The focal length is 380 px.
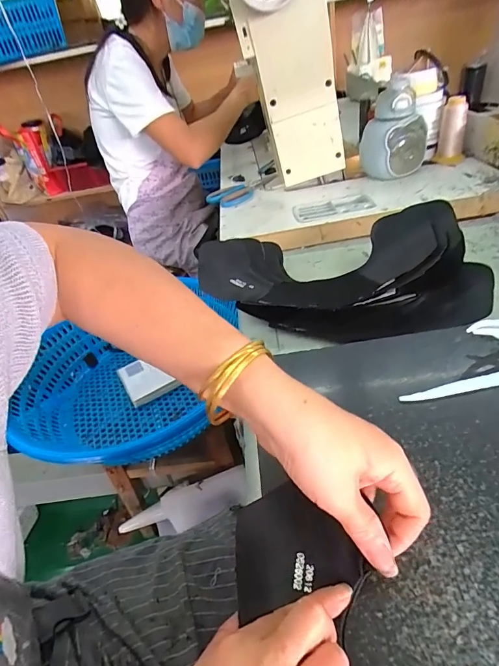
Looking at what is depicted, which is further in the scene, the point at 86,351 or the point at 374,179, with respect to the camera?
the point at 86,351

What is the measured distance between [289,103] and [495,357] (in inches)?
24.15

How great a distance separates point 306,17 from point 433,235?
1.847 feet

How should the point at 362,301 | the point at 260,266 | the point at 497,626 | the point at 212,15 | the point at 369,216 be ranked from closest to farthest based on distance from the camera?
the point at 497,626 → the point at 362,301 → the point at 260,266 → the point at 369,216 → the point at 212,15

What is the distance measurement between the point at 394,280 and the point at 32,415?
0.763 metres

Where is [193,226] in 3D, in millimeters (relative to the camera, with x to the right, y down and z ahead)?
(-166, -319, 1139)

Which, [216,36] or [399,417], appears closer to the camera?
[399,417]

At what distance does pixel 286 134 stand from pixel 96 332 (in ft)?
2.167

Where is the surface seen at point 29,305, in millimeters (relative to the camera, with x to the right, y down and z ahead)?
(-135, -17, 235)

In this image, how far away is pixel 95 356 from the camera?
997 millimetres

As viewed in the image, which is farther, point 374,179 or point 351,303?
point 374,179

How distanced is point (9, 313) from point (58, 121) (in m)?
2.156

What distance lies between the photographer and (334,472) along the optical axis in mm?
206

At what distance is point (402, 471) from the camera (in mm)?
219

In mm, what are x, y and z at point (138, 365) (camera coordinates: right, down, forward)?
(-269, 79, 924)

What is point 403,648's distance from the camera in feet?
0.723

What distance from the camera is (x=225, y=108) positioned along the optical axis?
1.001 meters

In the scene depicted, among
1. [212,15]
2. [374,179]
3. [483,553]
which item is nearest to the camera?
[483,553]

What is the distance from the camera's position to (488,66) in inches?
78.23

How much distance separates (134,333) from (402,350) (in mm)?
284

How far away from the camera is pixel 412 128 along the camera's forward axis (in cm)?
75.0

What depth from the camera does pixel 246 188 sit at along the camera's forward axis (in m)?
0.861

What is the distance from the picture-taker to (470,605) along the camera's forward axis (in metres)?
0.232
